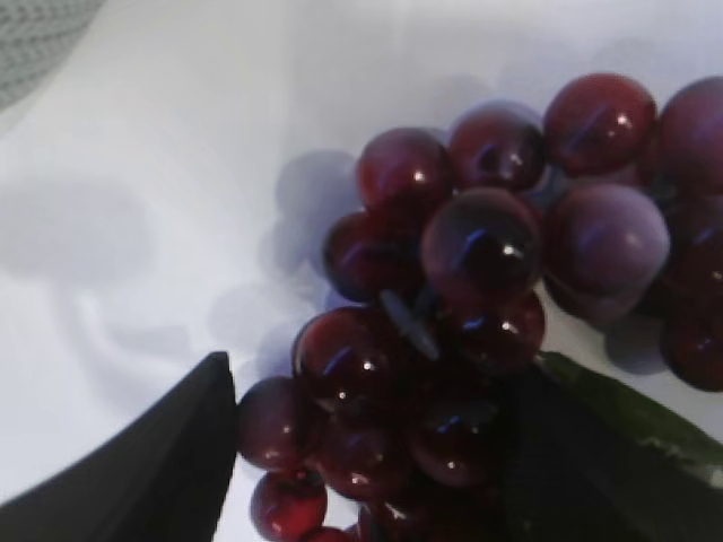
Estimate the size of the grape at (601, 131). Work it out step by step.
Physical size ≈ 1.7 cm
Endpoints: (595, 73), (606, 172)
Size in the image = sqrt((606 - 595)^2 + (172 - 73)^2) = 100 px
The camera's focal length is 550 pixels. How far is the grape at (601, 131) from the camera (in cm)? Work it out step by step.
Depth = focal length * physical size / size in the image = 550 * 1.7 / 100 = 9.3 cm
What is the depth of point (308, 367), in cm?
9.9
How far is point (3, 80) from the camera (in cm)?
12.3
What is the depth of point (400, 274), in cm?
9.9
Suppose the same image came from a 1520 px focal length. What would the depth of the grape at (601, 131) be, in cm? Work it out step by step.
Depth = focal length * physical size / size in the image = 1520 * 1.7 / 100 = 25.8 cm
